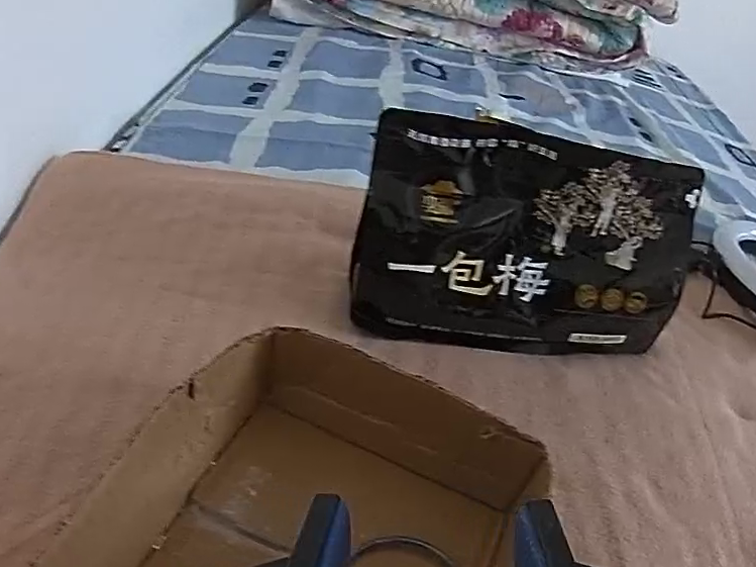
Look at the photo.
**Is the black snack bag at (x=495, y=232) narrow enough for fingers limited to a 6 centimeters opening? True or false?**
False.

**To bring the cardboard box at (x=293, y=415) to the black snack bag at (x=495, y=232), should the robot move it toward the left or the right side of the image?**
Right.

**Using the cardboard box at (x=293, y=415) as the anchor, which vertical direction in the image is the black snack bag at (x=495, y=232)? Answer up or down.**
Up.

